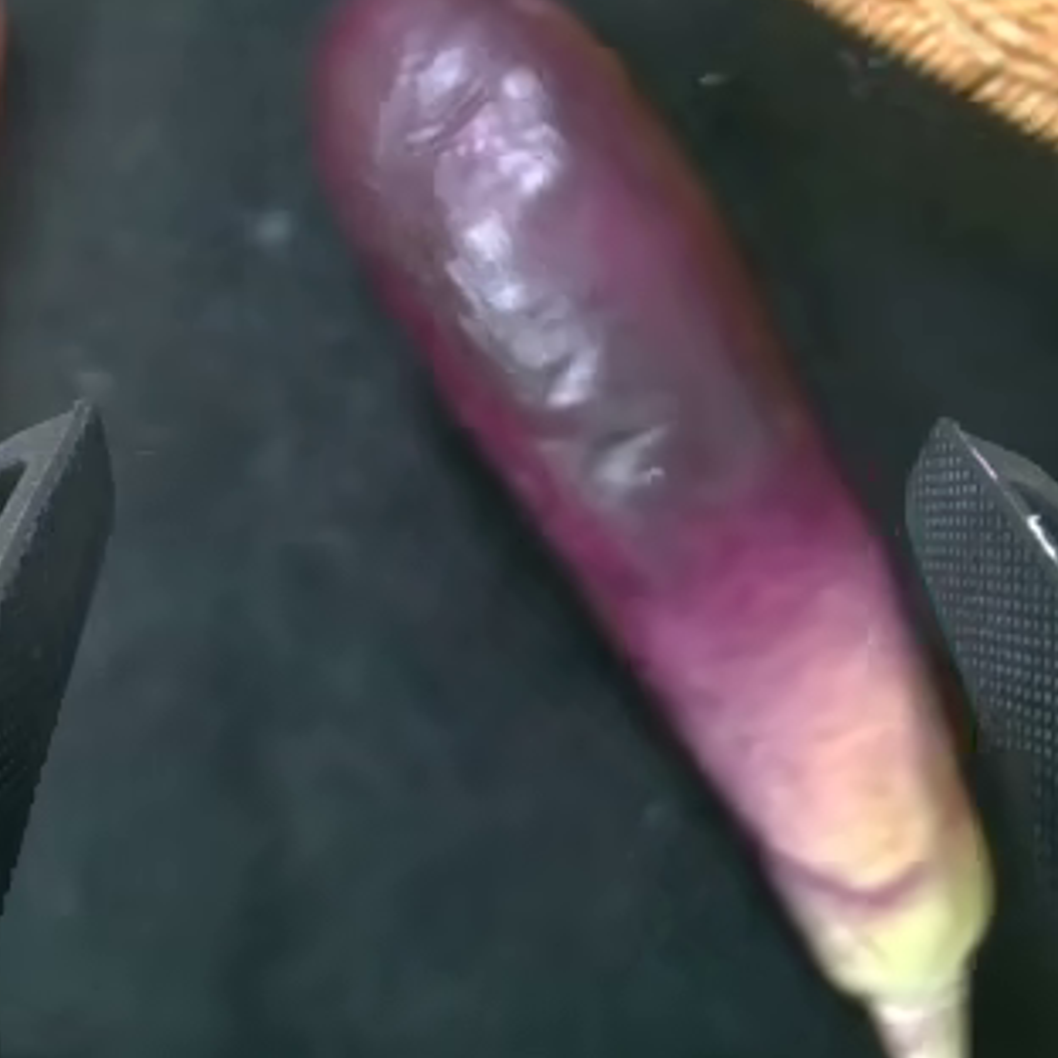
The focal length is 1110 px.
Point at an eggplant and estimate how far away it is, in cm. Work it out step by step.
Position in the image: (605, 361)
Edges: (579, 582), (822, 441)
Size in the image = √((822 − 579)² + (582 − 441)²) = 281 px
Actual size ≈ 3.4 cm
Distance = focal length × actual size / size in the image = 1110 × 3.4 / 281 = 13.4 cm
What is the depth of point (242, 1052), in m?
0.167
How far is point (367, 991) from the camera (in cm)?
16.5
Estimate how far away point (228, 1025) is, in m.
0.167
